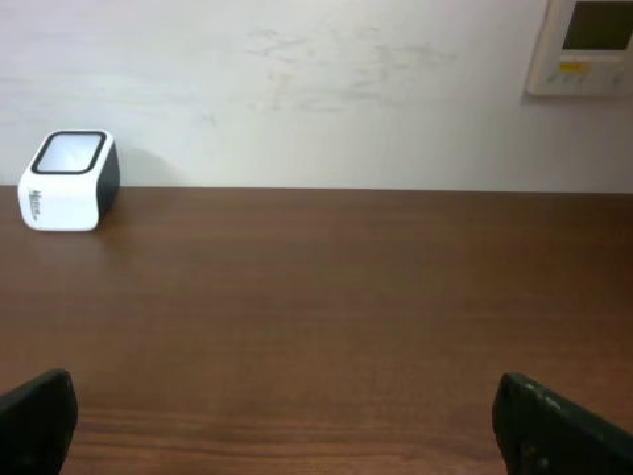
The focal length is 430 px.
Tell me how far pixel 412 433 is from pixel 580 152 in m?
0.547

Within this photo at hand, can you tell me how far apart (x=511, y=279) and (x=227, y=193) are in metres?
0.376

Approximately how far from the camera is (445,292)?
42.9cm

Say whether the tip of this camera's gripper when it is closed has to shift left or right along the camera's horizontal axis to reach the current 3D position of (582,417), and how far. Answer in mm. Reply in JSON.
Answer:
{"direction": "right", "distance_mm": 52}

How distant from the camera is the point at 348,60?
55.6 cm

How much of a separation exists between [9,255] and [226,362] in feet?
0.961

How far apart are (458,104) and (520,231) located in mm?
189

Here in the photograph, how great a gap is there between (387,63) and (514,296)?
328mm

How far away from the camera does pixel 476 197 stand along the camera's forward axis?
646 millimetres

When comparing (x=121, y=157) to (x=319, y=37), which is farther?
(x=121, y=157)

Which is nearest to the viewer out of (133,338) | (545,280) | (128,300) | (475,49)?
(133,338)

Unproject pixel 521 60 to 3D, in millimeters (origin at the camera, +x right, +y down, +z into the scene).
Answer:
(266, -232, 576)

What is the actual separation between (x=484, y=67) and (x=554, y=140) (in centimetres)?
15.8

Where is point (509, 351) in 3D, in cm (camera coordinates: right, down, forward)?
(15.6, 9.3, 36.0)

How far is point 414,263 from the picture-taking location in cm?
47.4

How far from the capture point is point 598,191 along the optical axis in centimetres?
68.6

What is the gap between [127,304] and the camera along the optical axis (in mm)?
378

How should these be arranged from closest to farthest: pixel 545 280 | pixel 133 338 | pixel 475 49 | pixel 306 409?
pixel 306 409 < pixel 133 338 < pixel 545 280 < pixel 475 49

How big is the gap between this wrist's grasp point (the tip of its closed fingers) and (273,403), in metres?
0.218

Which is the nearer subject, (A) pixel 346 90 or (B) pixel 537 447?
(B) pixel 537 447

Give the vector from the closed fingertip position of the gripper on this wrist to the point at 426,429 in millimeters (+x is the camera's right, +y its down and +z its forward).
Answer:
(80, 92, 193)

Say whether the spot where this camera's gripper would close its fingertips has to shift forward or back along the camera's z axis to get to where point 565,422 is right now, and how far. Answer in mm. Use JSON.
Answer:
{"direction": "back", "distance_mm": 19}

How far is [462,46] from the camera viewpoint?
0.561 m

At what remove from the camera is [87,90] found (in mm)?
542

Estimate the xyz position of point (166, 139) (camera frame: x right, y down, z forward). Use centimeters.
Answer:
(-21.0, -13.8, 58.4)

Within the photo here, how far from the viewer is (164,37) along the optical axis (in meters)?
0.521
